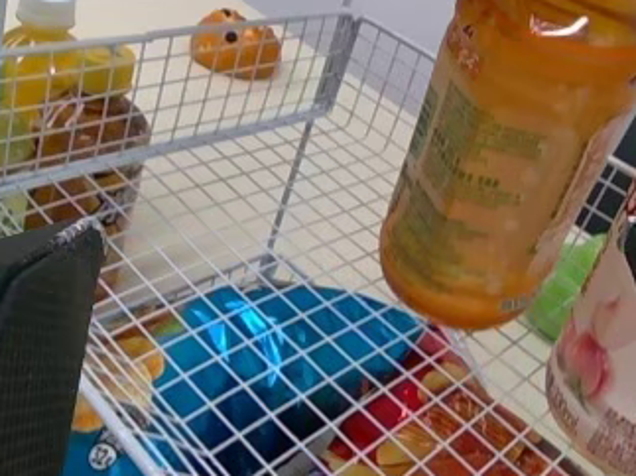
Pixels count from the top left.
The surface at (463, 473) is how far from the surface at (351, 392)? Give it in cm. Approximately 5.6 cm.
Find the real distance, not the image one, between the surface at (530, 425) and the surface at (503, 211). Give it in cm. Approximately 15.2 cm.
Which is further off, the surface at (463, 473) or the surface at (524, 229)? The surface at (463, 473).
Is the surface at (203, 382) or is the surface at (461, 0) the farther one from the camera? The surface at (203, 382).
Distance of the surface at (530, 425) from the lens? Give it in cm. Approximately 34.0 cm.
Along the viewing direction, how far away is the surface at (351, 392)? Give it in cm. Approximately 33.8 cm.
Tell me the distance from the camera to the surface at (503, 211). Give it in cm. Approximately 22.2 cm.
